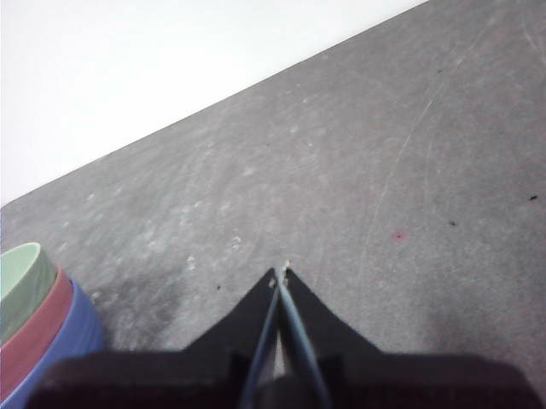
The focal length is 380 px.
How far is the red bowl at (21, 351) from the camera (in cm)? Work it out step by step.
Real size ≈ 2.2 cm
Opposite edges: (20, 327), (47, 347)
Size in the image = √((47 - 20)² + (347 - 327)²) = 34 px
Distance from the camera = focal length · real size / size in the image = 380 · 2.2 / 34 = 24.6 cm
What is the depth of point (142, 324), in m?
0.349
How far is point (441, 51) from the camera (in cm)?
48.6
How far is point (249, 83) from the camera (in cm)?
77.1
